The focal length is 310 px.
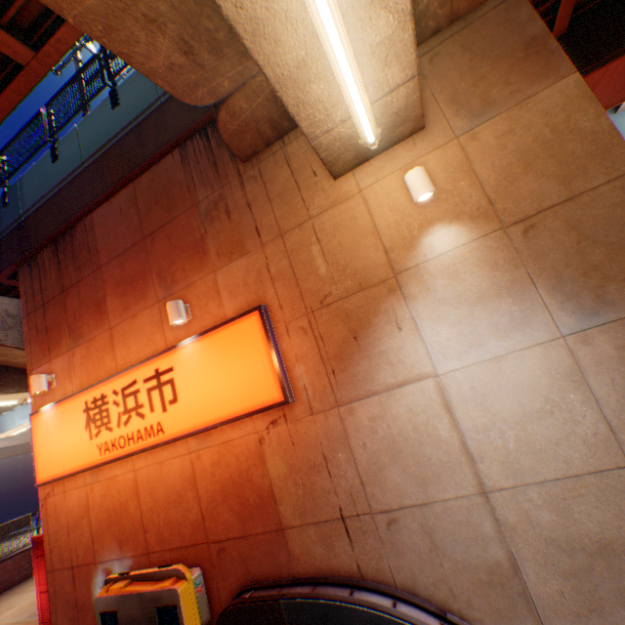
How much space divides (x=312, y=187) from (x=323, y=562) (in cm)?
580

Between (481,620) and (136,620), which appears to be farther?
(136,620)

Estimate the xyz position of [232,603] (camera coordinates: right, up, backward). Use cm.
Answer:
(-114, -418, -449)

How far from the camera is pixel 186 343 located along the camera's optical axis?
18.9ft

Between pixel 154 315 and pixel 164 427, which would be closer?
pixel 164 427

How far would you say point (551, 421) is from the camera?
145 inches

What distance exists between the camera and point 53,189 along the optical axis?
8.54m

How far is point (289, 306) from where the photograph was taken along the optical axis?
17.1 ft

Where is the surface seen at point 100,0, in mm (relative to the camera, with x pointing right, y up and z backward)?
(-2058, 3023, -3027)

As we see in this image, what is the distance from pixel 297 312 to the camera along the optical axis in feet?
16.9

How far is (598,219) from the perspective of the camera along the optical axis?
146 inches

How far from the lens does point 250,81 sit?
4762 millimetres

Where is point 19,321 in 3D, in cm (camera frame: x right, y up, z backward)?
(-948, -30, -1009)

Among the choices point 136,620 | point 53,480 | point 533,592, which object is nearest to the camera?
point 533,592

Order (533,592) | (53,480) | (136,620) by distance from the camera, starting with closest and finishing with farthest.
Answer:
1. (533,592)
2. (136,620)
3. (53,480)

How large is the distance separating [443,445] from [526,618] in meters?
1.97

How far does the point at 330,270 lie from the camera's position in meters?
5.00

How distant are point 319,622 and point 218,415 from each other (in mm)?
3081

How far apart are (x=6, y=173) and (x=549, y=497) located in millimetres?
15135

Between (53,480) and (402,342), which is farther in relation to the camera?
(53,480)

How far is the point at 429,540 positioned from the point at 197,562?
13.0 feet

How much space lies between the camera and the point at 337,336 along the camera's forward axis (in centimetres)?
483

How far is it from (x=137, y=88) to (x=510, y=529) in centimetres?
1102
